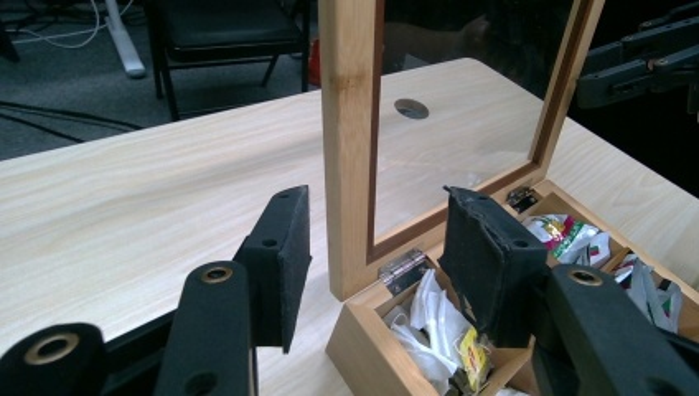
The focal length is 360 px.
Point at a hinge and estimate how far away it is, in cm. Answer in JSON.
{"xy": [404, 269], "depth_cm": 22.0}
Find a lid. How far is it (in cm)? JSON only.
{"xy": [450, 75], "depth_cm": 18.8}
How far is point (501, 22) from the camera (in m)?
0.198
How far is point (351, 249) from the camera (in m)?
0.186
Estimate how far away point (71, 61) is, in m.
1.449
